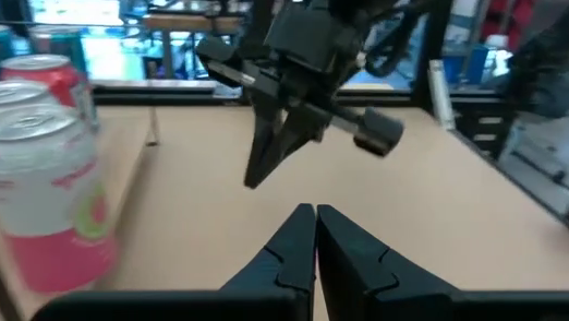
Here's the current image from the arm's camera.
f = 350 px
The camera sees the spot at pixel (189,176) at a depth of 0.491 metres.
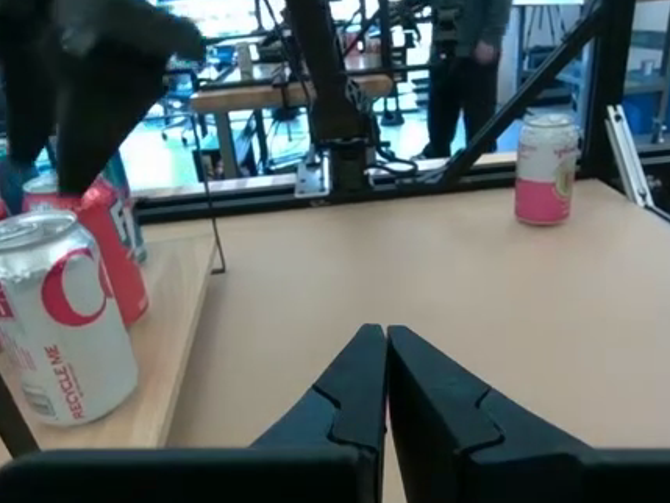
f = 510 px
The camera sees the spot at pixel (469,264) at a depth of 0.557 metres.
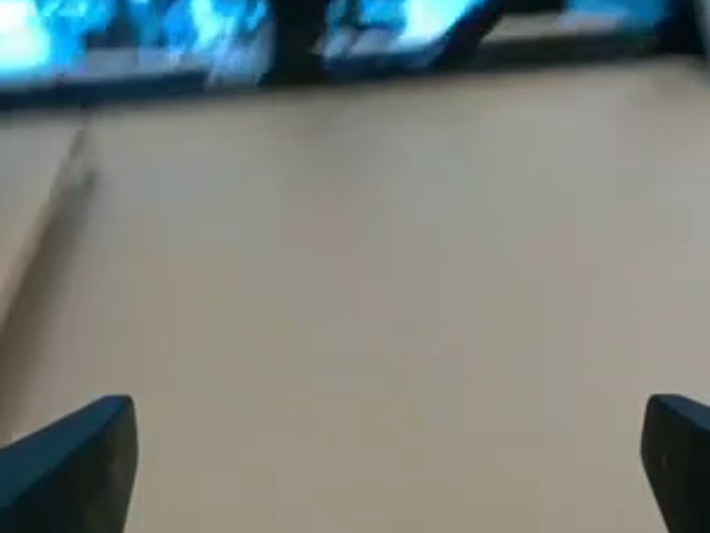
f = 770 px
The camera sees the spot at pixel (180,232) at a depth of 0.509 metres.
